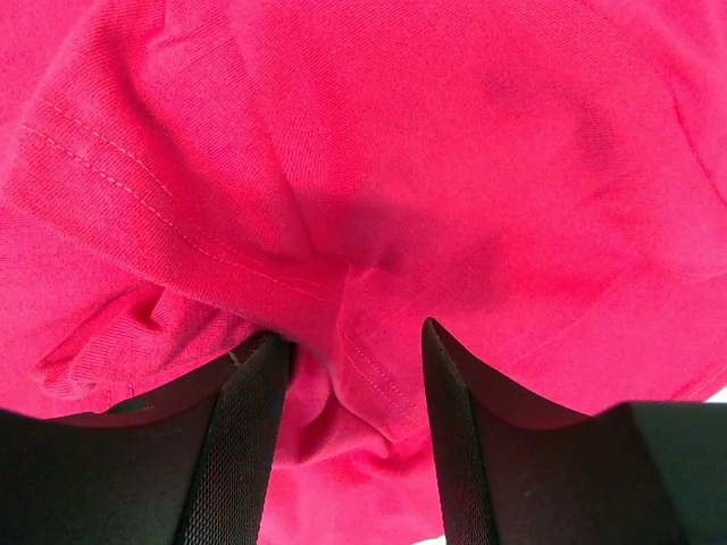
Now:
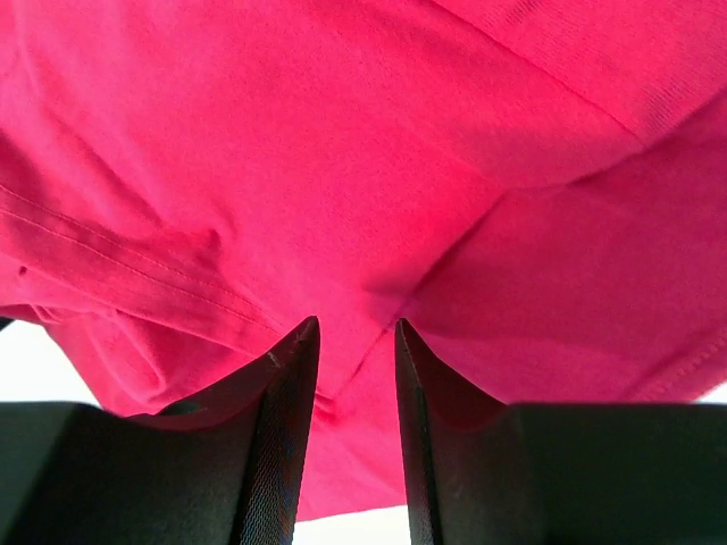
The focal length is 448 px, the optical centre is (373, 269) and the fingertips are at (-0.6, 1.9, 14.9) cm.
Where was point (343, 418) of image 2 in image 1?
[403, 463]
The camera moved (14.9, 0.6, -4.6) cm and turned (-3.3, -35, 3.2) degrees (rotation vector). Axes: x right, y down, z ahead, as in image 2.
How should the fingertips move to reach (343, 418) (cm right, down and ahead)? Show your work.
In image 1: (403, 463)
Lens distortion: small
With the camera's turn undone = (403, 463) rotated by (3.3, 35, -3.2) degrees = (743, 471)
Disparity in x = 743 − 343 = 400 px
Pixels from centre = 743 − 373 = 370 px
Depth = (focal length × move right − pixels from centre × move ahead) / disparity = (448 × 14.9 − 370 × (-4.6)) / 400 = (6675.2 − (-1702)) / 400 = 8377.2 / 400 = 20.9 cm
Right of the camera = (x − centre x) × depth / focal length = (343 − 373) × 20.9 / 448 = -1.4 cm
Down from the camera = (y − centre y) × depth / focal length = (418 − 269) × 20.9 / 448 = 7.0 cm
From the fingertips = (right, down, depth) − fingertips = (-1.4, 7.0, 20.9) − (-0.6, 1.9, 14.9) = (-0.8, 5.1, 6.0) cm
Between the fingers? no
